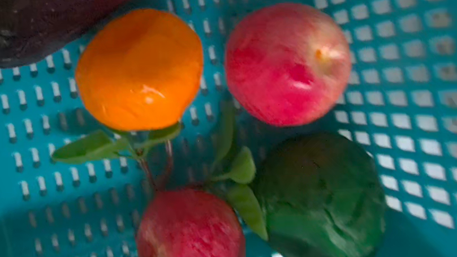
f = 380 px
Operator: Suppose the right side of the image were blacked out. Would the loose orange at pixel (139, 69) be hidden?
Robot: No
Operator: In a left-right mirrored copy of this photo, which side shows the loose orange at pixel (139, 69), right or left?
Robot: Right
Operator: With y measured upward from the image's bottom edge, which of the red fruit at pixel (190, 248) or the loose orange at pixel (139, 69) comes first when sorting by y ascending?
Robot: The red fruit
